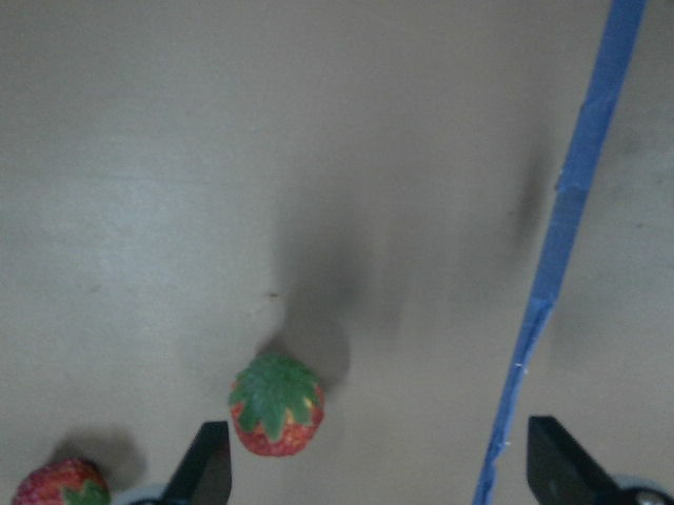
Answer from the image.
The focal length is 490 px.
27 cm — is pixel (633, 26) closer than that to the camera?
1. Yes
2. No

1

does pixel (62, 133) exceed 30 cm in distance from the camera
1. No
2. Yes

1

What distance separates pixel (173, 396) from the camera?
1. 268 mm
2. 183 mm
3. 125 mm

2

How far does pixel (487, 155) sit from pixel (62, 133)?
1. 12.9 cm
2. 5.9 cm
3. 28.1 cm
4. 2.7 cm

1

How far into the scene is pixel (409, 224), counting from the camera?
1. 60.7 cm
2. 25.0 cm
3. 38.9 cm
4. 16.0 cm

4

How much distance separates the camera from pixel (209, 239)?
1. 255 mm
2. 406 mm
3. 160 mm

3

